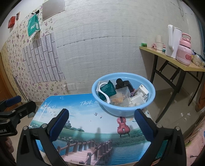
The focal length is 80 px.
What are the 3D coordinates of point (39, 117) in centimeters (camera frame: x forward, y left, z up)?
(29.5, 33.1, -16.6)

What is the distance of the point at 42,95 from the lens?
1.028 meters

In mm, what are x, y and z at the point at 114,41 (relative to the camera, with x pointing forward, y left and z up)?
(667, -129, 436)

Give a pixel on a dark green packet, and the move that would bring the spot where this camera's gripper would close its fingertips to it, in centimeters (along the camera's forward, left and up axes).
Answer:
(107,88), offset (14.4, -1.9, 3.0)

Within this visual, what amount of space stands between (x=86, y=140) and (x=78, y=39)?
786mm

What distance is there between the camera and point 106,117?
0.292 meters

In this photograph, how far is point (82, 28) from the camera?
57.8 cm

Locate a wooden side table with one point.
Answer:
[179,61]

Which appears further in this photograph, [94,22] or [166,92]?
[166,92]

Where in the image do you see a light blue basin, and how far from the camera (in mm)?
(121, 111), 204 mm

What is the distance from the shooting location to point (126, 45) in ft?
2.255

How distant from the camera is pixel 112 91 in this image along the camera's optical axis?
0.258 metres

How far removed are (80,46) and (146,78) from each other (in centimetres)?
87.9

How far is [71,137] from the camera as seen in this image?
0.220 m

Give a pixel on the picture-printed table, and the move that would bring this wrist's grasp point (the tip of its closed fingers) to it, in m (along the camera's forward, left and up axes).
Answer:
(82, 114), offset (0.182, 0.084, -0.086)

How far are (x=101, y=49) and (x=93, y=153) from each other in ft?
2.562

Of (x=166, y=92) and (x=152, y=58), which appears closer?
(x=152, y=58)

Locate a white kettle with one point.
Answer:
(173, 40)

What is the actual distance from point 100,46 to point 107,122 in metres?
0.674

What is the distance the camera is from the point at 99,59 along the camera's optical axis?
767 mm

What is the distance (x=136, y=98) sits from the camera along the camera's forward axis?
0.232 metres

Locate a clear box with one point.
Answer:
[121, 95]
